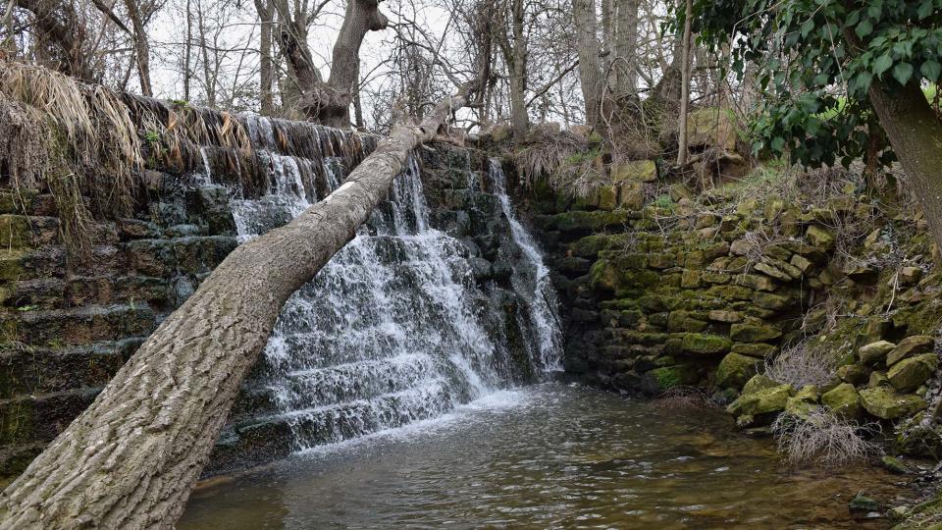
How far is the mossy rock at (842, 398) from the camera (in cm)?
506.2
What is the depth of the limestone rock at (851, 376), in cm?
528.1
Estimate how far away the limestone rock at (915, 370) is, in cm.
473.4
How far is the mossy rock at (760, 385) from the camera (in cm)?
610.5
